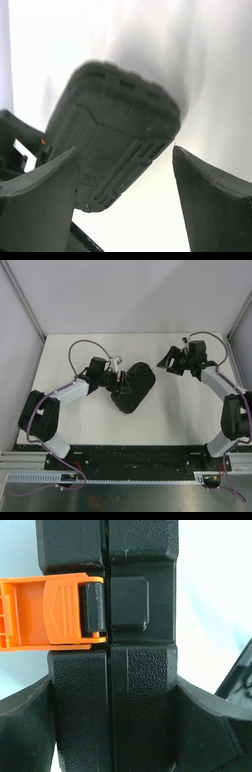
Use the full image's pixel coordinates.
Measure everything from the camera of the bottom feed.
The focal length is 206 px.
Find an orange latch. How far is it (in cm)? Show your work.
Pixel: (37, 614)
Edge pixels: (46, 575), (51, 649)
Apparent size = √((51 - 46)² + (649 - 575)²) = 74 px
Real size ≈ 3.7 cm
Depth = focal length · real size / apparent size = 206 · 3.7 / 74 = 10.3 cm
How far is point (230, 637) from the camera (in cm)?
40.2
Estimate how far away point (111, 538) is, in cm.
9.6
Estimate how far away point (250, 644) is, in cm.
44.5
